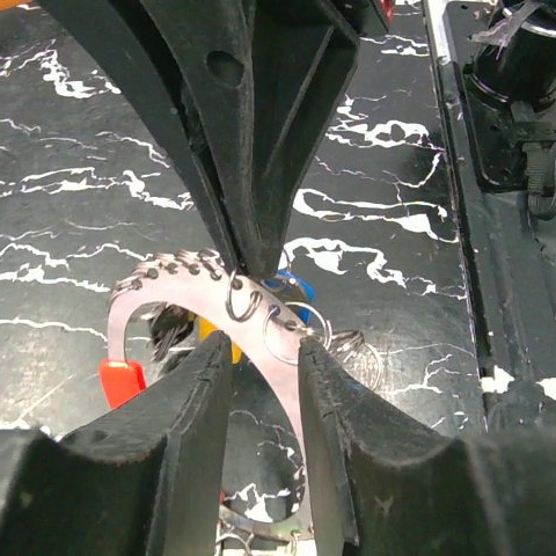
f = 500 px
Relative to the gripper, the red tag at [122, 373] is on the left.
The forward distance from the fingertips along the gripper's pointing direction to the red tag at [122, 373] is 1.7 centimetres.
